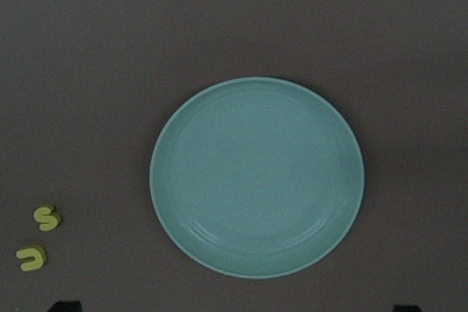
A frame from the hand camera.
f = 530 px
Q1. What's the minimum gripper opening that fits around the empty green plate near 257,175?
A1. Approximately 19.9 cm.

